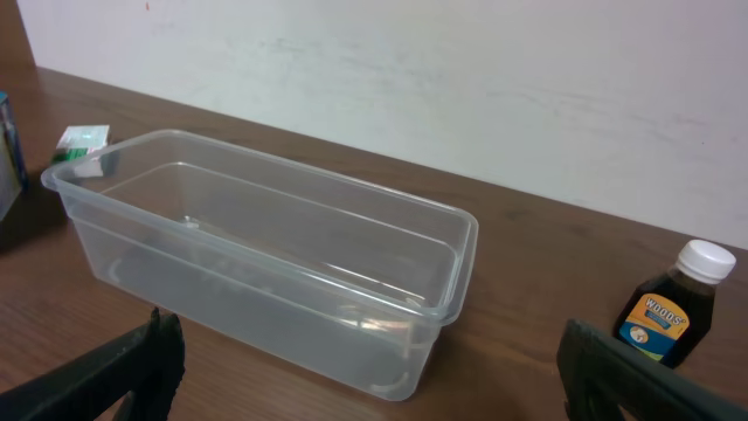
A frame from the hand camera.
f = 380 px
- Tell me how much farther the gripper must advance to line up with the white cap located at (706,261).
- 15.7 centimetres
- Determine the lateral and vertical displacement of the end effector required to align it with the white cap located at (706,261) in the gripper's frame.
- Right: 23.8 centimetres, down: 7.4 centimetres
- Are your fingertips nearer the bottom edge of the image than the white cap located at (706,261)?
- Yes
